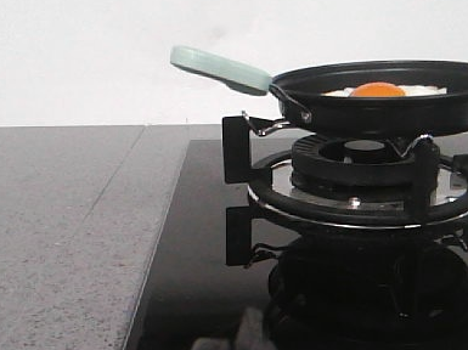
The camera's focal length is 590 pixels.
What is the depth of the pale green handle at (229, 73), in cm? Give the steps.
Real span ≈ 6.1 cm
Endpoints: (171, 54), (269, 87)
Apparent span = √((269 − 171)² + (87 − 54)²) = 103 px
Distance = focal length × real span / apparent span = 590 × 6.1 / 103 = 34.9 cm
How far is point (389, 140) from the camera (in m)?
0.378
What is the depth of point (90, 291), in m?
0.330
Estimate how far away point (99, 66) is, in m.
0.690
